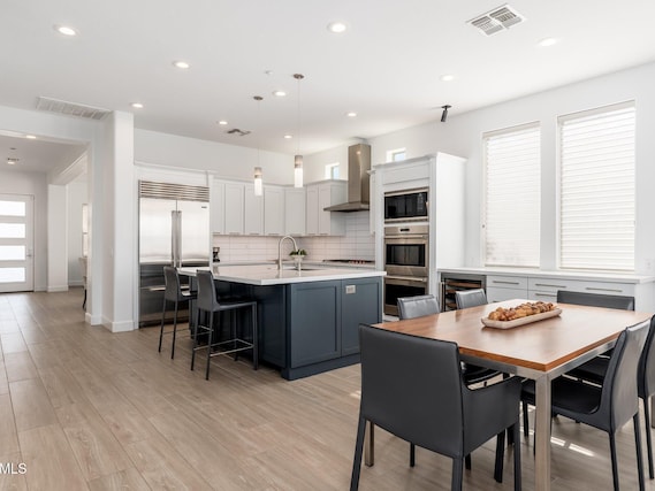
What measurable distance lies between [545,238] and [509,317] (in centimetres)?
306

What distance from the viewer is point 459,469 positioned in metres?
1.52

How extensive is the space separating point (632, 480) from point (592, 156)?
137 inches

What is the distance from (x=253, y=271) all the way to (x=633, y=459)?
11.1 feet

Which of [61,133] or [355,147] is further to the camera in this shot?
[355,147]

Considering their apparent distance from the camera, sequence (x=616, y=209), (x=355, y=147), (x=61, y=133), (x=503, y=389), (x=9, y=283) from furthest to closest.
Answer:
(x=9, y=283) > (x=355, y=147) > (x=61, y=133) > (x=616, y=209) > (x=503, y=389)

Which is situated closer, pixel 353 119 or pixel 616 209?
pixel 616 209

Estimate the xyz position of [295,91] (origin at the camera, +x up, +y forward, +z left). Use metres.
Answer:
(1.75, 4.75, 0.37)

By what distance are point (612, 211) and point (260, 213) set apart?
4.98m

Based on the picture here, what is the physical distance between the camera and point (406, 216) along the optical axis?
222 inches

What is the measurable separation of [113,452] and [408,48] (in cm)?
377

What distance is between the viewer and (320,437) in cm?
257

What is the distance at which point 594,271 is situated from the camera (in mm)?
4507

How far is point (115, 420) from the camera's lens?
2.76m

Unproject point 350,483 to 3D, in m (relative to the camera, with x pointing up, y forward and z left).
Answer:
(-1.13, 1.99, -0.11)

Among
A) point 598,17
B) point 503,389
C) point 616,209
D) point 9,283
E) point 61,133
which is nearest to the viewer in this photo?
point 503,389

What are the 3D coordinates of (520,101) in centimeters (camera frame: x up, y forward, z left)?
(172, 510, -230)

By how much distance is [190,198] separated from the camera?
629 cm

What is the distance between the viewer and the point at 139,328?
18.9 feet

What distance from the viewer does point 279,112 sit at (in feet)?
18.0

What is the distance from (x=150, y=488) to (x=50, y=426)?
1148mm

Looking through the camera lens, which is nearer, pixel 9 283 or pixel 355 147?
pixel 355 147

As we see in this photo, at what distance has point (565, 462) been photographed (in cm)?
234
